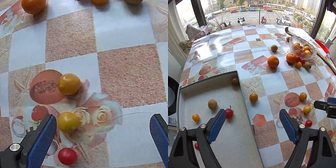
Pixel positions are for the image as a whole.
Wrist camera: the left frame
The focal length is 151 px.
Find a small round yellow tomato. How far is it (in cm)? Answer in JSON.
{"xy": [68, 122], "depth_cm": 13.8}
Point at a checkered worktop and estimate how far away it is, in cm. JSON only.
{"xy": [130, 69], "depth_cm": 15.5}
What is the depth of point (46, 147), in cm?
8.6
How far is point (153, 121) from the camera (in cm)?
10.3
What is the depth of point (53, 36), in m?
0.18
